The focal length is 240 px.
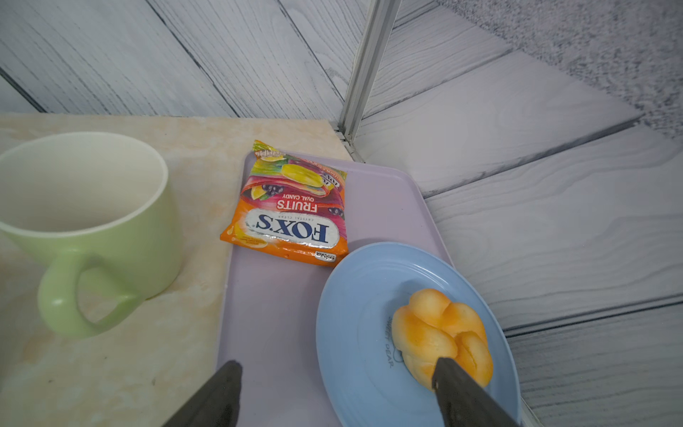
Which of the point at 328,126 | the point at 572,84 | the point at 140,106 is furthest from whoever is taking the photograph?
the point at 328,126

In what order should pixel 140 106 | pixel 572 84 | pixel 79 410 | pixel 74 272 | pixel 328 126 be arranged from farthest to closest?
pixel 328 126 → pixel 140 106 → pixel 572 84 → pixel 79 410 → pixel 74 272

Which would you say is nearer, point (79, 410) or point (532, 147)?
point (79, 410)

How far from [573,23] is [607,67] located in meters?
0.055

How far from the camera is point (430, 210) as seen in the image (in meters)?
0.380

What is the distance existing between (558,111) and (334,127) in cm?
35.0

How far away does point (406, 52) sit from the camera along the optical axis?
0.401 metres

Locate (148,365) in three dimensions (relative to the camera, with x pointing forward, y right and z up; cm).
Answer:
(17.6, -14.0, -9.5)

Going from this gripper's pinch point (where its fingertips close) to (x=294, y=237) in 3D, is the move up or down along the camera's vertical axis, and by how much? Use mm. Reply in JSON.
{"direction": "up", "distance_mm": 41}

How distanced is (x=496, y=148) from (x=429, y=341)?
250 millimetres

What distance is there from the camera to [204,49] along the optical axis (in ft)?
1.074

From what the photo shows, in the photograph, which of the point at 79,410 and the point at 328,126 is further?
the point at 328,126

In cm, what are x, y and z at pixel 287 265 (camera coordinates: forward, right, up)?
(25.1, -5.3, -3.7)

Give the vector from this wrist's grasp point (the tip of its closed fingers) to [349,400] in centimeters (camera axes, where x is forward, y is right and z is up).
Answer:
(8.7, 0.8, -7.1)

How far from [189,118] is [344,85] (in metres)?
0.270

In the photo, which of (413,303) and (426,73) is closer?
(413,303)

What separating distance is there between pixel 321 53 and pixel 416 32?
15.6 cm

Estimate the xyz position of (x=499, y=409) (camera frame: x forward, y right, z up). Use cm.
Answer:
(6.5, 4.4, -4.6)

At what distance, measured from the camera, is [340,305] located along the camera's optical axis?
228 mm

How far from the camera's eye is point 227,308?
21.0cm

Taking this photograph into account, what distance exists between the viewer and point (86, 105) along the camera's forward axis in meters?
0.310

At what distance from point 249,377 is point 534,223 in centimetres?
33.7

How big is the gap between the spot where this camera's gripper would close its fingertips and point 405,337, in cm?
13.0

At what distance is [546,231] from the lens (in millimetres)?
275

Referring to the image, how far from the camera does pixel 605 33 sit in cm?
22.5

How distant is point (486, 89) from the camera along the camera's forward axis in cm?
31.0

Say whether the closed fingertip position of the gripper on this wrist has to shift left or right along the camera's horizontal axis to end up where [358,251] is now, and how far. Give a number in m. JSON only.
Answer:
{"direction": "right", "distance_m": 0.021}
